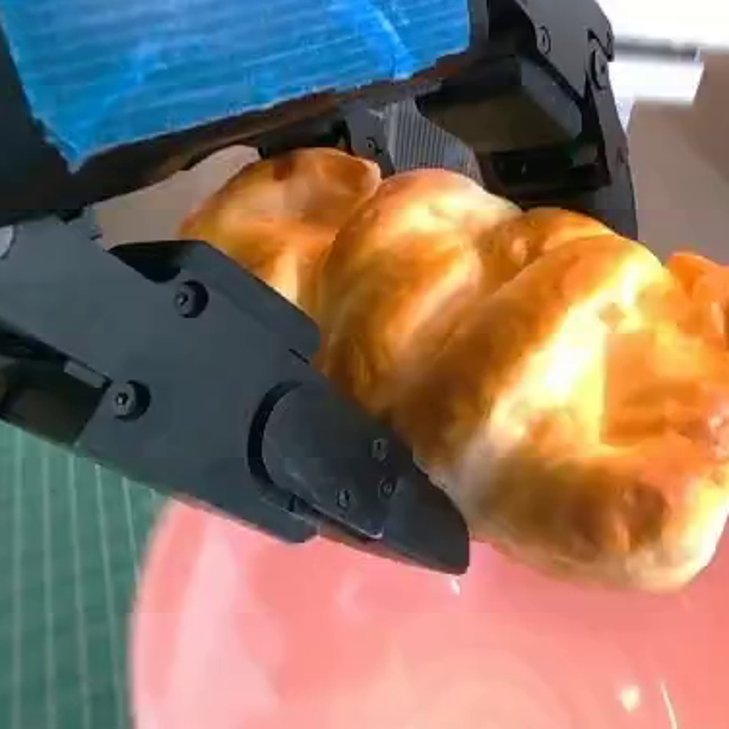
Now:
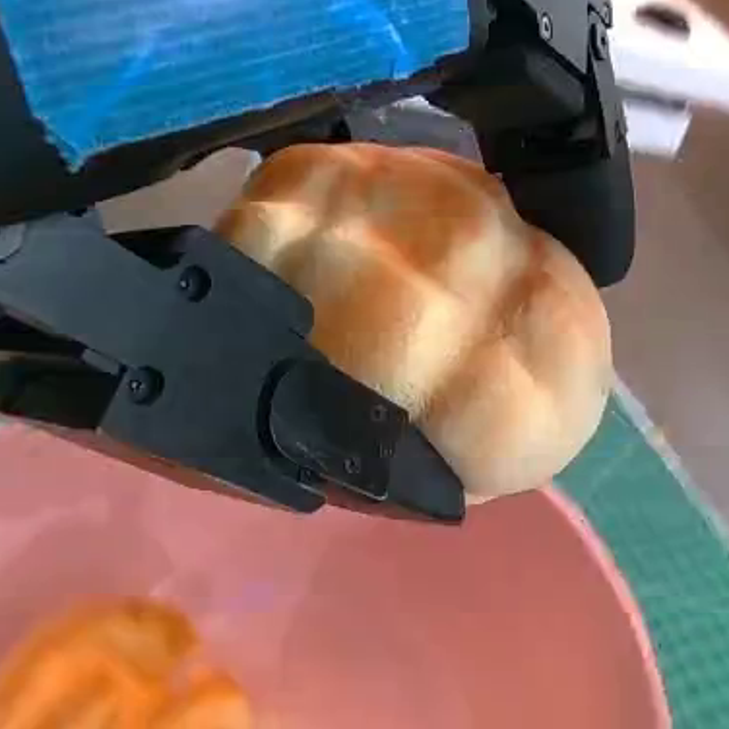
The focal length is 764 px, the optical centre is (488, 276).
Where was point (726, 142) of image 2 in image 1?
[721, 84]
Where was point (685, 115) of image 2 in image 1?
[697, 64]
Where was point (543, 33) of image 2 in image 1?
moved
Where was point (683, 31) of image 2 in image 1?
out of view
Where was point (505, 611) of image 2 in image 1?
hidden
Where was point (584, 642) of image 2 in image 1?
out of view
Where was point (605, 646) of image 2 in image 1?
out of view
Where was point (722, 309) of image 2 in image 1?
out of view
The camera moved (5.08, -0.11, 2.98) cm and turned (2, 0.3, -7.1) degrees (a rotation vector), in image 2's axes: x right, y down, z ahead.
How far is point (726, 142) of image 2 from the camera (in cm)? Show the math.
Match in image 1: (721, 84)
Lens distortion: small
With the camera's turn undone = (721, 84) rotated by (-2, -0.3, 7.1) degrees = (735, 142)
Shift in x = 735 − 726 = 9 px, too small to triangulate
Depth by eye ≈ 312.9 cm
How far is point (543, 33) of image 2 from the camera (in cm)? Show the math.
Match in image 1: it moved, so can't triangulate
Depth by eye ≈ 11.7 cm
